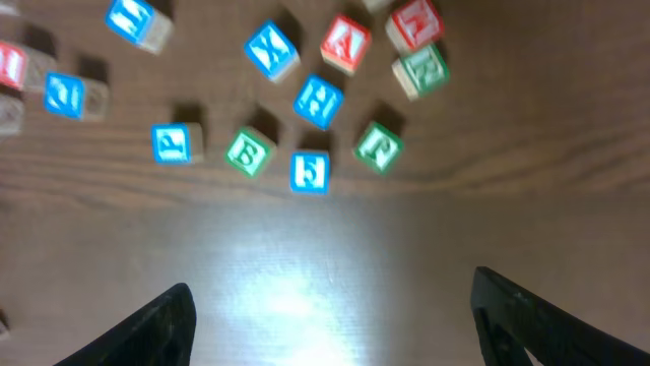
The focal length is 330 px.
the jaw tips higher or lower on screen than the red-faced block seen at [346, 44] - Lower
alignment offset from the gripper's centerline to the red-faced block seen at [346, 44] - Right by 0.017 metres, then up by 0.062 metres
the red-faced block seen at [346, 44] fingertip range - 0.205 metres
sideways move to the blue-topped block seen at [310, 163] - Left by 0.010 metres
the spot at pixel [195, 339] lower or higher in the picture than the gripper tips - Lower
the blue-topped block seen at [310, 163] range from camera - 0.263 metres
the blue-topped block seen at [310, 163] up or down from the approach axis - Down
